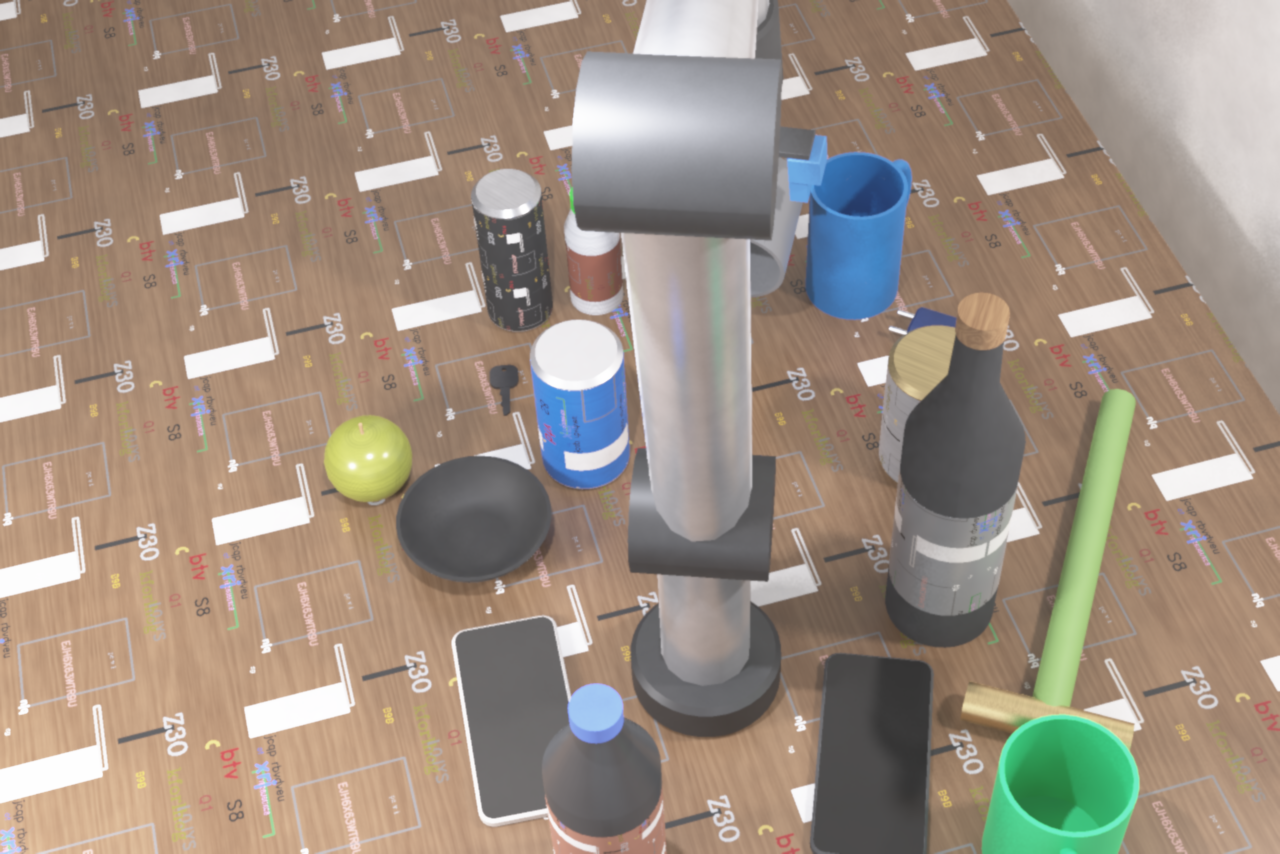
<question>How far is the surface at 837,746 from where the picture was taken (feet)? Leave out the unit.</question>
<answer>4.1</answer>
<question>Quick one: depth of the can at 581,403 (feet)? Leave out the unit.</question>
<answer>4.3</answer>
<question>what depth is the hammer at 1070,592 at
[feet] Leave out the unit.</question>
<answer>4.3</answer>
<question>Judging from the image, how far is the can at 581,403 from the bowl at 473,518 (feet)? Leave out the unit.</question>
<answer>0.4</answer>
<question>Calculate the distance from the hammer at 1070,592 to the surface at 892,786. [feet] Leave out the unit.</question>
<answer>0.6</answer>
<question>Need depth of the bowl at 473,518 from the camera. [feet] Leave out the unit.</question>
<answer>4.6</answer>
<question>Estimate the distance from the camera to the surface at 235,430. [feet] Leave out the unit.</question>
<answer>4.8</answer>
